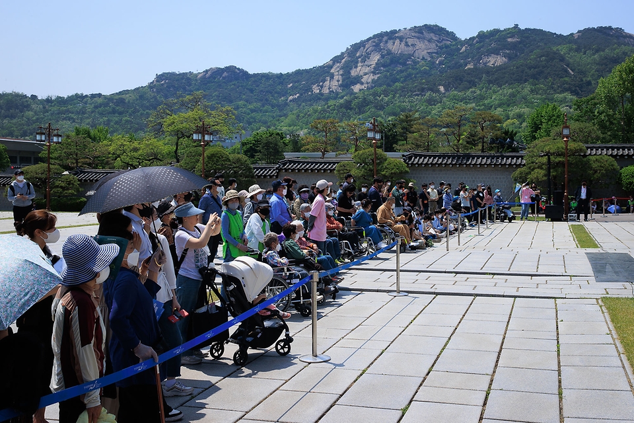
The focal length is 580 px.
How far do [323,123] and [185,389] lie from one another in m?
56.4

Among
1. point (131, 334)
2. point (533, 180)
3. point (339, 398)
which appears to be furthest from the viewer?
point (533, 180)

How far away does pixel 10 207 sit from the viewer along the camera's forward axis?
3928 cm

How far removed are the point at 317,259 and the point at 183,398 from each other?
4.62 metres

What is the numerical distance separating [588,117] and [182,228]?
48078mm

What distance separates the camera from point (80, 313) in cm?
340

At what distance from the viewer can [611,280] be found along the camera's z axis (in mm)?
9766

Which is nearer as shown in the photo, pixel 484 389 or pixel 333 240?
pixel 484 389

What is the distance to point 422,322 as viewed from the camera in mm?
7363

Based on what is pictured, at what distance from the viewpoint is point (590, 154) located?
100ft

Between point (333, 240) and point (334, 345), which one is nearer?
point (334, 345)

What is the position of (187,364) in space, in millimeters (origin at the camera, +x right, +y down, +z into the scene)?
(-1308, 1541, 5828)

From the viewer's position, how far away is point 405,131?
67.3 m

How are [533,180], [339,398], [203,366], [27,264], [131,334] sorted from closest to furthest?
[27,264], [131,334], [339,398], [203,366], [533,180]

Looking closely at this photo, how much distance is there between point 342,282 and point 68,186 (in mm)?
30680

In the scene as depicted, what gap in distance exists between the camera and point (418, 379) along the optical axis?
5.25 meters

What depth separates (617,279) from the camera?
9.84m

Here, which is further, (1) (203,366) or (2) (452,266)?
(2) (452,266)

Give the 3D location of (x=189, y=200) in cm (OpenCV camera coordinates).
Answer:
(-227, -19, 1033)

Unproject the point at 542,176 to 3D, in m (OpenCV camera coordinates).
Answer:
(11.19, -1.72, 28.69)

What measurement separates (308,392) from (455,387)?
4.21 ft

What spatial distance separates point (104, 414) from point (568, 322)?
5.75 meters

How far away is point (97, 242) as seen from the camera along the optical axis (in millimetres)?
3975
